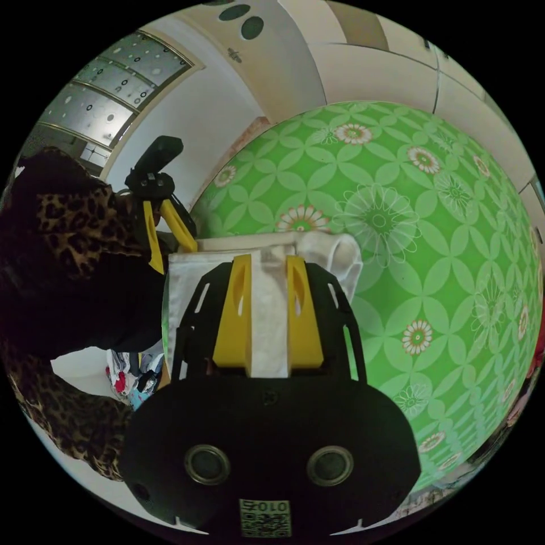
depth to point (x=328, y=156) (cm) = 21.0
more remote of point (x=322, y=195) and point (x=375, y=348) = point (x=322, y=195)
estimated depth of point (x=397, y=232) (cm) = 16.4
